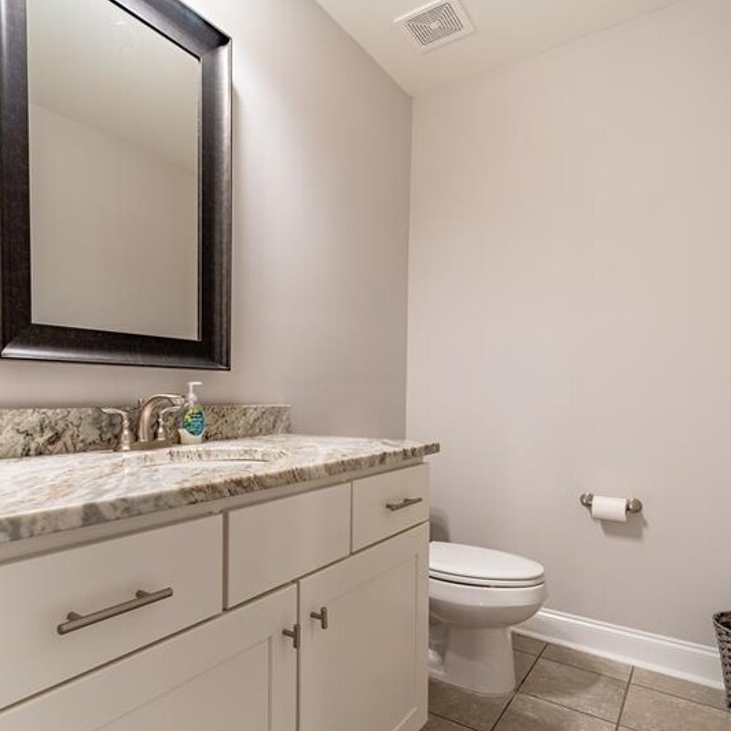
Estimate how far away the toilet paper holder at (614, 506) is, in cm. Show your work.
Edges: (580, 504), (642, 511)
Real span ~ 23.1 cm
Apparent span = sqrt((642 - 580)**2 + (511 - 504)**2) = 62 px
Focal length ~ 540 px
Depth = focal length * real span / apparent span = 540 * 23.1 / 62 = 201.2 cm
